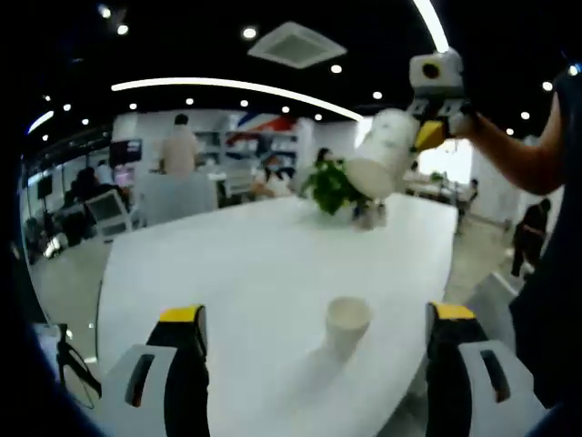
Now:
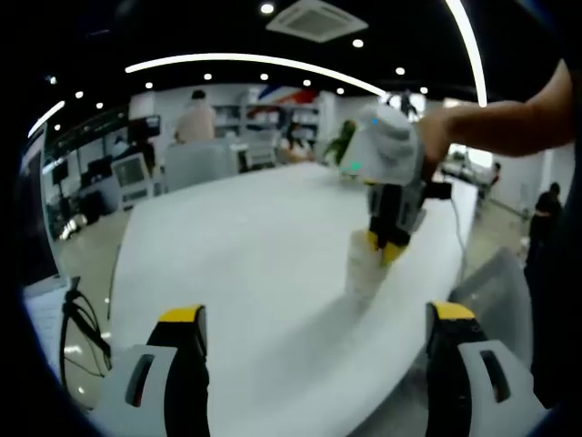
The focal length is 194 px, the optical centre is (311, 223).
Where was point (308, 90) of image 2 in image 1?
[287, 117]
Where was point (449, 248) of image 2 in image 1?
[433, 278]
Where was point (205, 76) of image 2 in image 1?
[187, 101]
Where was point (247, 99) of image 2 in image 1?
[227, 126]
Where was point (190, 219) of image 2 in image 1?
[171, 258]
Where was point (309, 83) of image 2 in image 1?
[288, 109]
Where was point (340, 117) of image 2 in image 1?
[318, 144]
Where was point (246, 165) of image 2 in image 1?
[226, 194]
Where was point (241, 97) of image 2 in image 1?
[221, 124]
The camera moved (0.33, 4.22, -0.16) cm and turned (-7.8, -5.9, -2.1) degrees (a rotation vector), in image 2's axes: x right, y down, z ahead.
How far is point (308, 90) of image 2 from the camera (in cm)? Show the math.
Same point in image 1: (287, 117)
Lens distortion: too large to triangulate
Depth ≈ 528.6 cm
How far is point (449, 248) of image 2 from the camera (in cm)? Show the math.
Same point in image 1: (433, 278)
Lens distortion: too large to triangulate
Depth ≈ 48.2 cm
